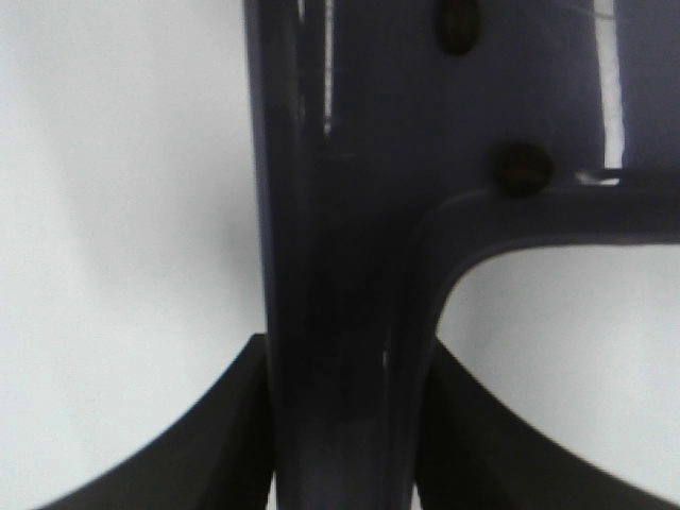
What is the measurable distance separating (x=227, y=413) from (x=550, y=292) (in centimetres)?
10.3

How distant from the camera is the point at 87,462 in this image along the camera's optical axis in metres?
0.173

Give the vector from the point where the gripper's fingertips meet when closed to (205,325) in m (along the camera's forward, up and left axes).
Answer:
(0.033, 0.004, 0.039)

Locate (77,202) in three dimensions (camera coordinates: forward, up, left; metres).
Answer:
(0.140, 0.008, 0.069)

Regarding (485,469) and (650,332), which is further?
(650,332)

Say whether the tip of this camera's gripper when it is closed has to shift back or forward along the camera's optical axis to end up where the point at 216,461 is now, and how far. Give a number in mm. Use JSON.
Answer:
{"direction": "back", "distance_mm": 50}

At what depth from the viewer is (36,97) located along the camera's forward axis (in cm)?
13.0

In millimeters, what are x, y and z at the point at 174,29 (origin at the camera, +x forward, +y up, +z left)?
(124, 47, 38)

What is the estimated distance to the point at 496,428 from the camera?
79 millimetres

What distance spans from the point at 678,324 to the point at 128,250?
15.8 centimetres

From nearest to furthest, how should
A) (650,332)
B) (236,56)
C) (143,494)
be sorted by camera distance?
(143,494), (236,56), (650,332)

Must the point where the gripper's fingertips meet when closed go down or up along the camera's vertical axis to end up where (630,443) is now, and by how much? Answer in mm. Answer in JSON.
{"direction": "down", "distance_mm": 36}

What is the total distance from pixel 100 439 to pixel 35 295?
53 millimetres

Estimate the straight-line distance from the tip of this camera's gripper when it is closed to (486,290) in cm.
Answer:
5.4

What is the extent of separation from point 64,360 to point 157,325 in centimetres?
3.2

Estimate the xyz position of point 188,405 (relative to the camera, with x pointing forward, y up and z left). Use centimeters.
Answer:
(16.5, -5.4, 4.7)

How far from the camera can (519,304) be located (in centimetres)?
15.2

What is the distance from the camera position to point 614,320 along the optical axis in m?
0.153

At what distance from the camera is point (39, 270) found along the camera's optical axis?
0.148 metres

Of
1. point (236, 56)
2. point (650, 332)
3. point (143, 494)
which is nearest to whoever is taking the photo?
point (143, 494)

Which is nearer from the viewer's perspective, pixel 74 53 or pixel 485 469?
pixel 485 469

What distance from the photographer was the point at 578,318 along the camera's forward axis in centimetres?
15.3

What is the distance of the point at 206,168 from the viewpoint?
13.6 centimetres

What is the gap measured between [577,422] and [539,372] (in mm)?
23

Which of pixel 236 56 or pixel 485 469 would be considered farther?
pixel 236 56

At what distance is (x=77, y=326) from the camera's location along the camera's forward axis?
0.507 feet

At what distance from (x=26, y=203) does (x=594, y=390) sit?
17.2 centimetres
